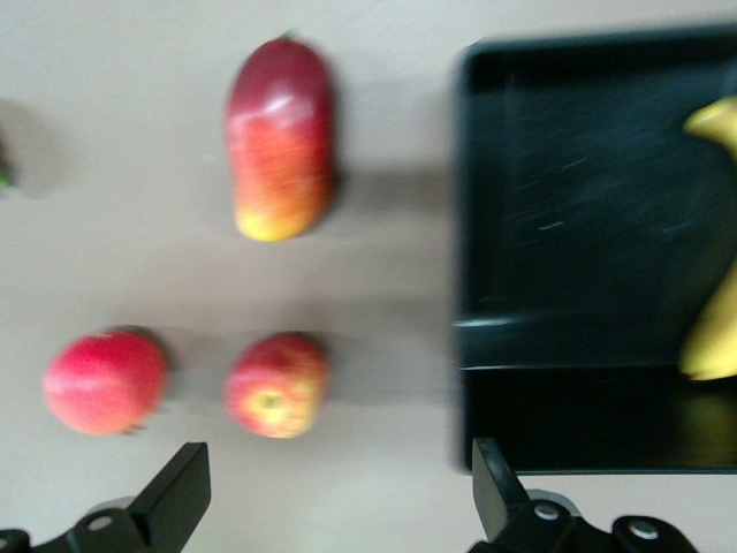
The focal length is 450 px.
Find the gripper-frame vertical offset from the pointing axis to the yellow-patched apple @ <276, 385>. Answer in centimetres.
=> 2.2 cm down.
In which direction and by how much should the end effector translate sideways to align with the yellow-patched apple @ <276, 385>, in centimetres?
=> 5.6 cm left.
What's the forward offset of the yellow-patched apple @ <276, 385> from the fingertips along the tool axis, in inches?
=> 5.6 in.
